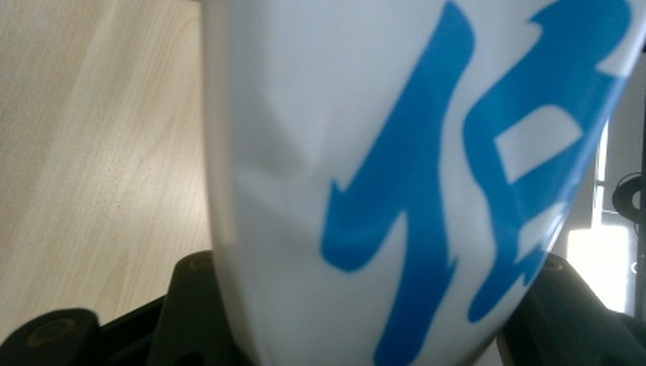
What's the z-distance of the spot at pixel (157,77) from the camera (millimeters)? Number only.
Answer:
183
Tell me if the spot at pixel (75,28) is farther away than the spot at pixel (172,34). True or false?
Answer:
false
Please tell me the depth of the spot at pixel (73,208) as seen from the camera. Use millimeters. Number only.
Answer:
144
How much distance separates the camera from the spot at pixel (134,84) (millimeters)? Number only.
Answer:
166
